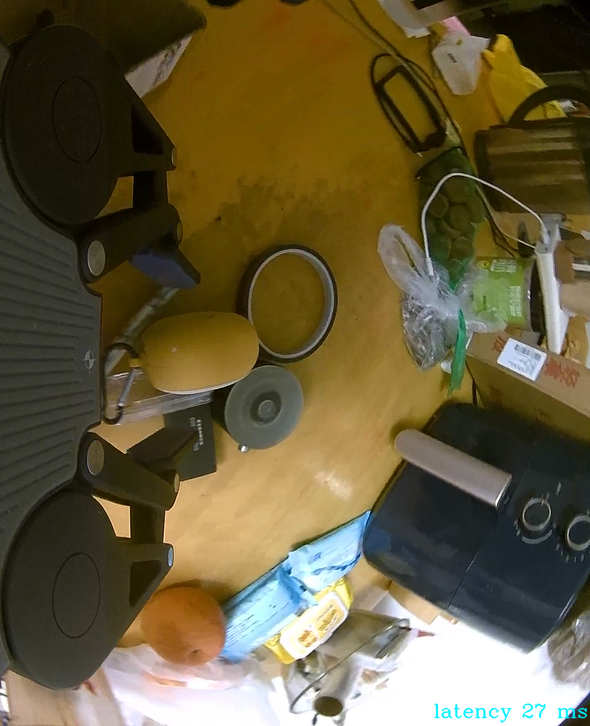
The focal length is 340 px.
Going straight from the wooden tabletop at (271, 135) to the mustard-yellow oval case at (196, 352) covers 0.182 meters.
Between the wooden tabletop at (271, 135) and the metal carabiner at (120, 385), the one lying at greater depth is the wooden tabletop.
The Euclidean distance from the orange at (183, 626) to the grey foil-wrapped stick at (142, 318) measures 0.242 meters.
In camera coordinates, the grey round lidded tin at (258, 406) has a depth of 0.218 meters.
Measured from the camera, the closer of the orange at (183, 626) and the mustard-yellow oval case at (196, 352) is the mustard-yellow oval case.
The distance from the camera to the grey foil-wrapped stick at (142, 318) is 0.190 meters.
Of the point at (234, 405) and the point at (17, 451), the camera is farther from the point at (234, 405).
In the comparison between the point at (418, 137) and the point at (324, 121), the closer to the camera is the point at (324, 121).
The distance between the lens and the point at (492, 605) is 0.218 meters.
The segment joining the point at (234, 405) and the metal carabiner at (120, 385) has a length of 0.071 meters.
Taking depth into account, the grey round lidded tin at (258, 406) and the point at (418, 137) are 0.356 meters apart.
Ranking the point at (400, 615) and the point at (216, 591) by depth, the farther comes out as the point at (400, 615).
